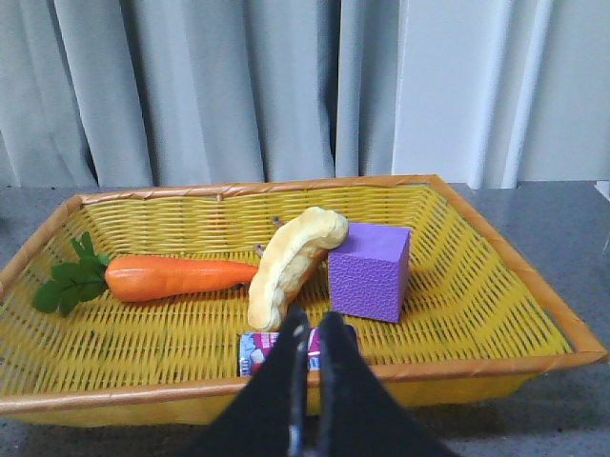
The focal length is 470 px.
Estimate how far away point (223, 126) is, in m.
0.64
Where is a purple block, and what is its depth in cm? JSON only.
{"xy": [369, 266], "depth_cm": 37.3}
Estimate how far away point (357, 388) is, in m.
0.08
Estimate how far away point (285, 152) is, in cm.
68.6
